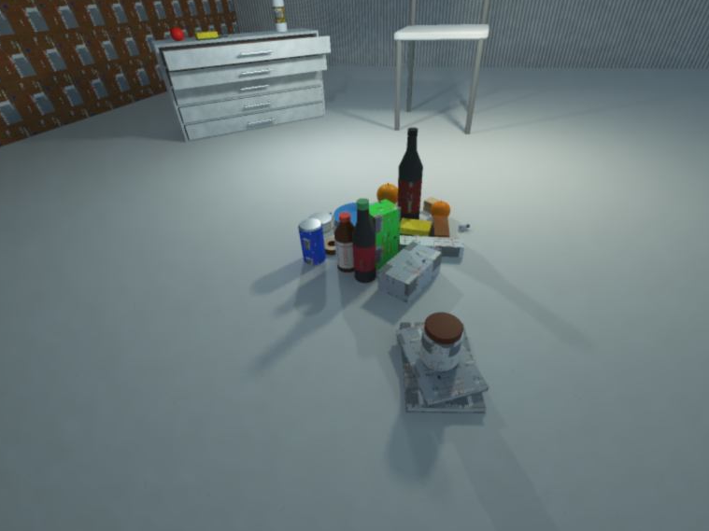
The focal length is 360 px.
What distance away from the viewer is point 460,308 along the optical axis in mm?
868

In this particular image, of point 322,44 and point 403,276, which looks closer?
point 403,276

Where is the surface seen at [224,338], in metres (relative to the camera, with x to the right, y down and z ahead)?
(-0.299, 0.168, 0.829)

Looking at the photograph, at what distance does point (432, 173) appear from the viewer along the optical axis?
4.926 ft

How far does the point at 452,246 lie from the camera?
1010mm

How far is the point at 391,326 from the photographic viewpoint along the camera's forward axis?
2.735 ft

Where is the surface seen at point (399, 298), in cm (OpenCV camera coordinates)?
(11.5, 8.3, 89.9)

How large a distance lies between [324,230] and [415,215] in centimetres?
30.3

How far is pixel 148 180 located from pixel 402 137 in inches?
48.41

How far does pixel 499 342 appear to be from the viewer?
78.2 cm

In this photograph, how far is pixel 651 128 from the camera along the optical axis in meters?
1.825

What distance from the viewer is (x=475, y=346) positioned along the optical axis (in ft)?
2.543

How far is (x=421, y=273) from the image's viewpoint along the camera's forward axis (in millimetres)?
886

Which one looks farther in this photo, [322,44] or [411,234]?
[322,44]

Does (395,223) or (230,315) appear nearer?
(230,315)

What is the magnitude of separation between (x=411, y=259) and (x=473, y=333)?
24.1cm

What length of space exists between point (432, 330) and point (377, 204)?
0.417m
